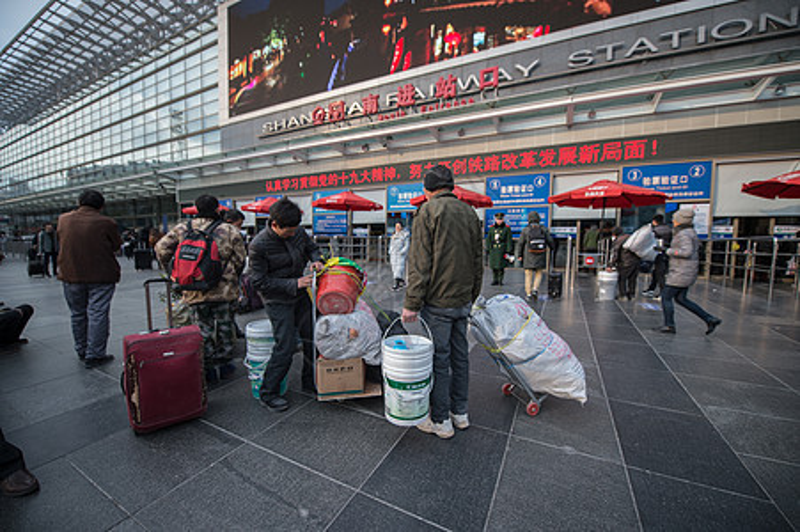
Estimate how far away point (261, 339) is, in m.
2.904
